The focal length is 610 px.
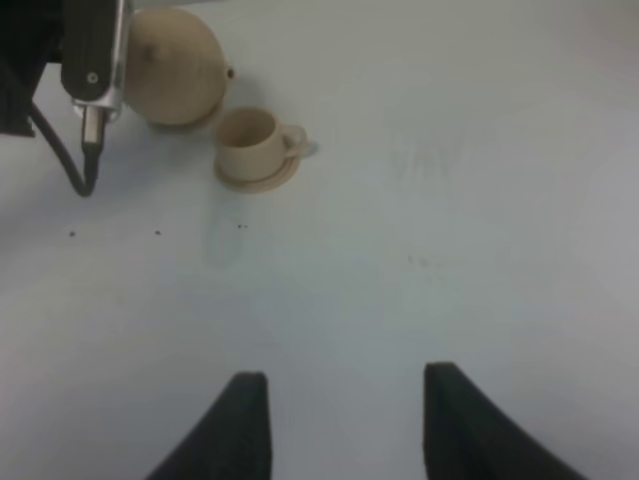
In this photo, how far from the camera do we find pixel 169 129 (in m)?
0.573

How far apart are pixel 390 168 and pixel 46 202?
0.962 ft

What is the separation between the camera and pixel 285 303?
16.91 inches

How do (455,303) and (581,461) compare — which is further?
(455,303)

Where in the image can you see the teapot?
(174, 64)

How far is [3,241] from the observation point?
49.4 cm

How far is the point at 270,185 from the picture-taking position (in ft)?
1.668

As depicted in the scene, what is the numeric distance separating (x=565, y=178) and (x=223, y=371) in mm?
303

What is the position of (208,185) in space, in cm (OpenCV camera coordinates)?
(-9.7, -4.7, 51.8)

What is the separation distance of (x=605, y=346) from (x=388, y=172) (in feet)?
0.698

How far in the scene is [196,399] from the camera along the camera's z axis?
1.266ft

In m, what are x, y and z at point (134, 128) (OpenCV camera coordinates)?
(-0.177, -0.106, 0.579)

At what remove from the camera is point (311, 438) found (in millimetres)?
363

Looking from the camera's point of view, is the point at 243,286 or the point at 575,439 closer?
the point at 575,439

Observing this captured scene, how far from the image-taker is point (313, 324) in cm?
41.6

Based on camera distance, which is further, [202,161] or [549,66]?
[549,66]

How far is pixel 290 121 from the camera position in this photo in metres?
0.566

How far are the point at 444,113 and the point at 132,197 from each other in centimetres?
28.5
